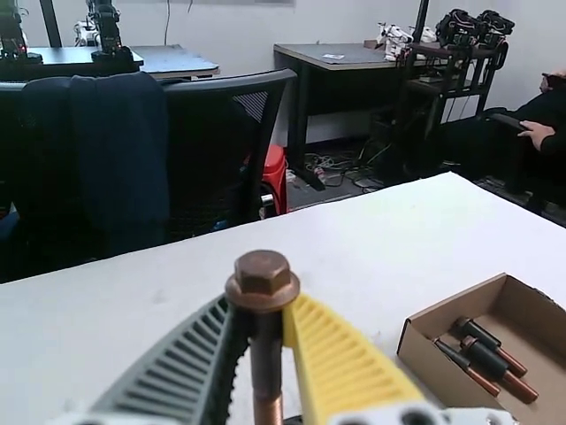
Which has more distance from the camera: pixel (196, 174) or pixel (92, 332)?

Pixel (196, 174)

Pixel (196, 174) is how far from pixel (546, 340)?

About 647 mm

camera to pixel (297, 189) distance pls

About 2478 mm

